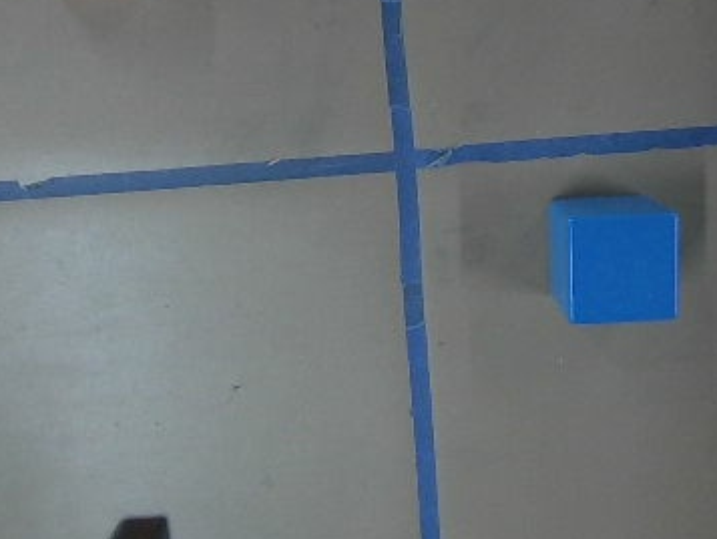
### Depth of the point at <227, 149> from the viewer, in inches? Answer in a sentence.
The point at <227, 149> appears at a camera distance of 18.0 inches.

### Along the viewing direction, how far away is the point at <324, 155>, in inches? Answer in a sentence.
The point at <324, 155> is at a depth of 18.0 inches.

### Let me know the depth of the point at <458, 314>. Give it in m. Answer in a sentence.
The point at <458, 314> sits 0.473 metres from the camera.

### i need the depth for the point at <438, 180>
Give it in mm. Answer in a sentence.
The point at <438, 180> sits 457 millimetres from the camera.

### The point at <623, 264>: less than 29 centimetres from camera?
no

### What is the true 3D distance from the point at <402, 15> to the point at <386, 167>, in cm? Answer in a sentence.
From the point at <402, 15> to the point at <386, 167> it is 7.4 centimetres.

